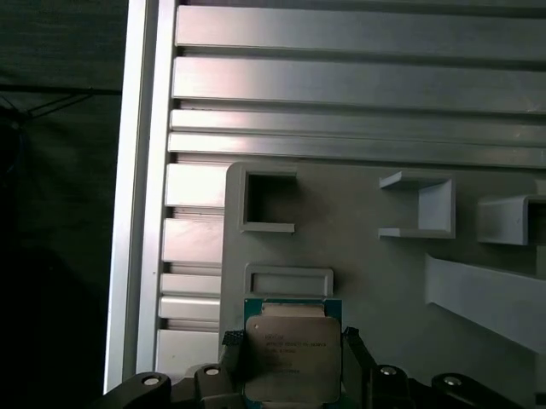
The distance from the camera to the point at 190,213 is 24.8 cm.
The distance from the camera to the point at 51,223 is 109.0 cm.
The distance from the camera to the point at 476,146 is 24.3 cm.
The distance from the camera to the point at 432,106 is 24.5 cm.
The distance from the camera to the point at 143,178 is 25.1 cm.
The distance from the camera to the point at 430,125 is 24.5 cm.
